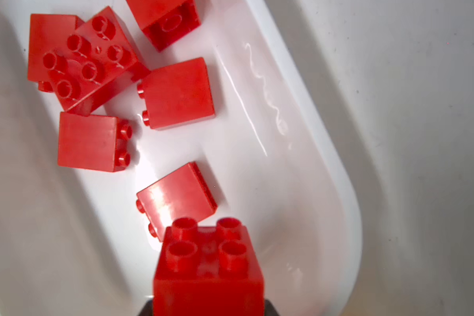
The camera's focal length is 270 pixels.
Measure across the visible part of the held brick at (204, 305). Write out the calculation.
Real size ≈ 3.1 cm
Edges: (153, 305), (263, 305)
Size in the image = 263 - 153 = 110 px
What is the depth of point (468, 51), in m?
0.147
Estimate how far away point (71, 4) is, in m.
0.176
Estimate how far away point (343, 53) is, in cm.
15.7
